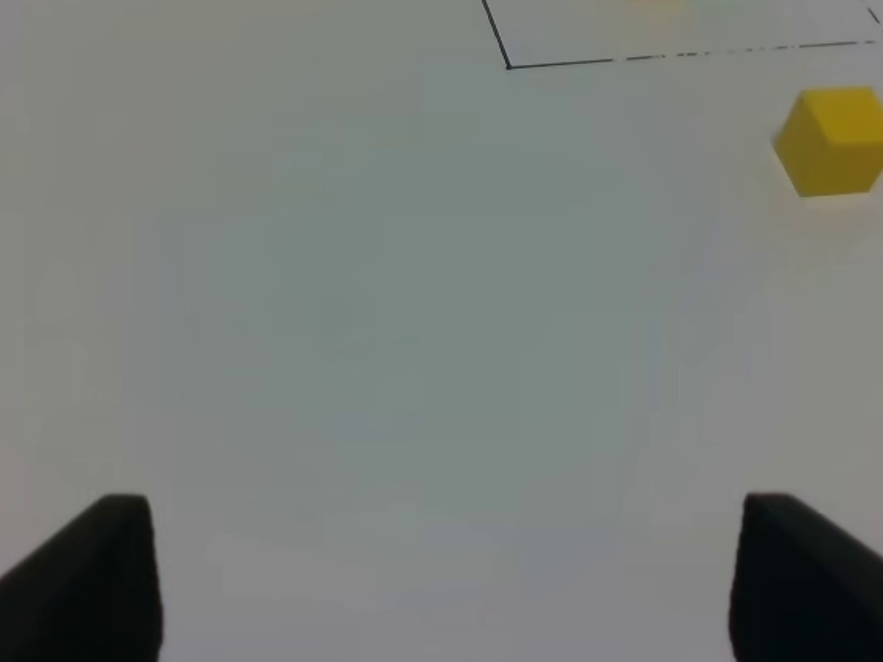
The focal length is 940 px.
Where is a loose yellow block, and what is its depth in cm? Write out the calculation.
Position in the image: (837, 142)
Opposite edges: (833, 87), (842, 194)
Size in the image = √((842 - 833)² + (194 - 87)²) = 107 px
True size ≈ 5.3 cm
Distance = focal length × true size / size in the image = 940 × 5.3 / 107 = 46.6 cm
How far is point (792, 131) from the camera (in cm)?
47.7
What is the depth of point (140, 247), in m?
0.428
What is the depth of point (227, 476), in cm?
36.3
